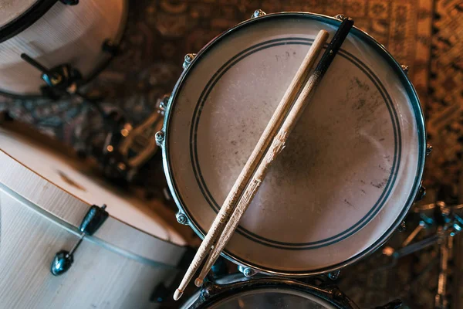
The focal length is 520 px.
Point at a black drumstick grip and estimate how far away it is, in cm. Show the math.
Position in the image: (333, 47)
Edge pixels: (318, 76), (350, 18)
Apparent span = √((350 − 318)² + (76 − 18)²) = 66 px
Real span ≈ 8.7 cm
Distance = focal length × real span / apparent span = 520 × 8.7 / 66 = 68.5 cm
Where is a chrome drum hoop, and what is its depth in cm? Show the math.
Position in the image: (403, 79)
Edge pixels: (162, 149), (424, 130)
Apparent span = √((424 − 162)² + (149 − 130)²) = 263 px
Real span ≈ 35.6 cm
Distance = focal length × real span / apparent span = 520 × 35.6 / 263 = 70.4 cm
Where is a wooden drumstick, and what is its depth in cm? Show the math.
Position in the image: (255, 160)
Edge pixels: (176, 299), (324, 30)
Apparent span = √((324 − 176)² + (299 − 30)²) = 307 px
Real span ≈ 40.1 cm
Distance = focal length × real span / apparent span = 520 × 40.1 / 307 = 67.9 cm
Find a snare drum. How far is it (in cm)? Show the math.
Position in the image: (319, 156)
Edge pixels: (180, 79), (409, 207)
Apparent span = √((409 − 180)² + (207 − 79)²) = 262 px
Real span ≈ 36.4 cm
Distance = focal length × real span / apparent span = 520 × 36.4 / 262 = 72.2 cm
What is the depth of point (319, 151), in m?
0.732
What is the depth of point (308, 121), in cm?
72.7
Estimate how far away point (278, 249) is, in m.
0.735
